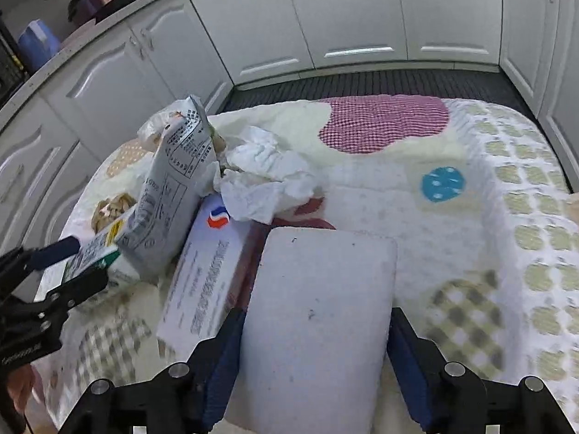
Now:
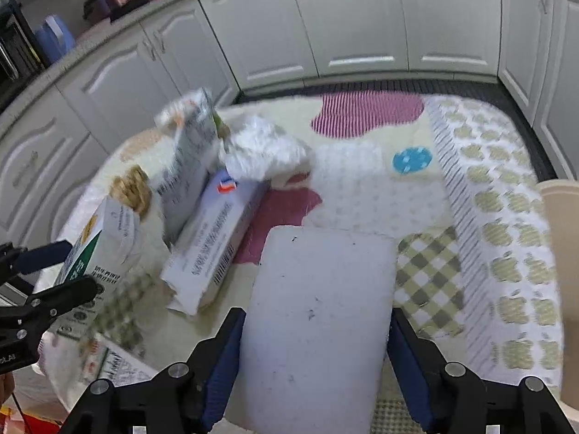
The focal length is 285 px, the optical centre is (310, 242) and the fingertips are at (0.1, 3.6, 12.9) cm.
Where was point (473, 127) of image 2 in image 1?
[505, 141]
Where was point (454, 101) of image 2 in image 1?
[480, 107]
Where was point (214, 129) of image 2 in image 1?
[208, 140]
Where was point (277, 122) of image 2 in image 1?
[280, 133]
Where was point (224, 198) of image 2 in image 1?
[218, 235]
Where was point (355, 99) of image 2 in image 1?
[368, 103]
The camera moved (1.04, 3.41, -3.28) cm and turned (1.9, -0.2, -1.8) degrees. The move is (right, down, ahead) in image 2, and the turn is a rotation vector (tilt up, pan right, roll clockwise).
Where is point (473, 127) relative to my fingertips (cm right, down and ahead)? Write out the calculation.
Same point in image 1: (505, 141)
Lens distortion: too large to triangulate
Depth ≈ 20.7 cm
Right of the camera ≈ 14.5 cm
Down from the camera ≈ -10.2 cm
Offset = (right, down, depth) - fingertips = (14.5, -10.2, 20.7) - (0.1, 3.6, 12.9) = (14.4, -13.8, 7.8) cm
If I closed now, would that point be between the fingertips? no
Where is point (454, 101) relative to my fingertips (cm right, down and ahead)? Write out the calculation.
Same point in image 1: (480, 107)
Lens distortion: too large to triangulate
Depth ≈ 23.4 cm
Right of the camera ≈ 14.5 cm
Down from the camera ≈ -14.2 cm
Offset = (right, down, depth) - fingertips = (14.5, -14.2, 23.4) - (0.1, 3.6, 12.9) = (14.4, -17.8, 10.5) cm
If I closed now, would that point be between the fingertips? no
